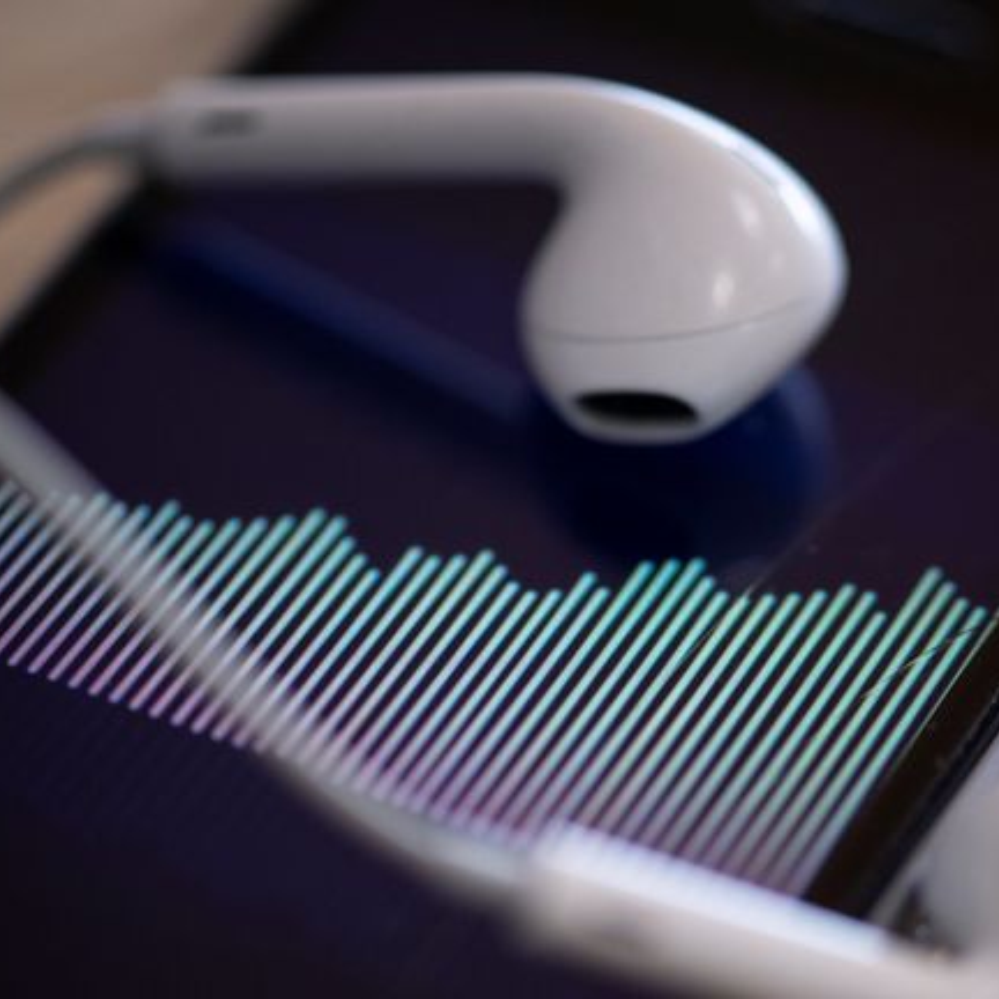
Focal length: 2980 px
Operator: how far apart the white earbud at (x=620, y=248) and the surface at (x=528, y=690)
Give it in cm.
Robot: Roughly 2.3 centimetres
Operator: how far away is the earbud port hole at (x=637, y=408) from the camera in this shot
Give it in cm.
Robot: Roughly 14.7 centimetres
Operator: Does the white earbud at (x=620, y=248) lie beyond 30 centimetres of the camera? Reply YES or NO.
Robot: NO
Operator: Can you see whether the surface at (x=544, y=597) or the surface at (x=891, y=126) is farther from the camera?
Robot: The surface at (x=891, y=126)
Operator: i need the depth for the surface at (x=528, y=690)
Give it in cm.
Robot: Roughly 13.7 centimetres
